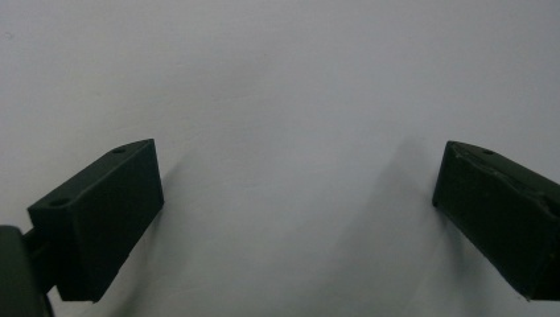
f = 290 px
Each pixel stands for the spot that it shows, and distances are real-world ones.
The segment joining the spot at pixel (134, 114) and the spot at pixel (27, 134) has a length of 4.0 cm.
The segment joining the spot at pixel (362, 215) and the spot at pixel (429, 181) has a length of 2.9 cm.
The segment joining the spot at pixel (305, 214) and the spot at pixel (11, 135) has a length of 11.5 cm.
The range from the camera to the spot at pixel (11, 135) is 10.8 cm.
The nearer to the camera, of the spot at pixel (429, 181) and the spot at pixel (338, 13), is the spot at pixel (429, 181).
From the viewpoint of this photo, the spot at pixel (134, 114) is 11.3 cm away.
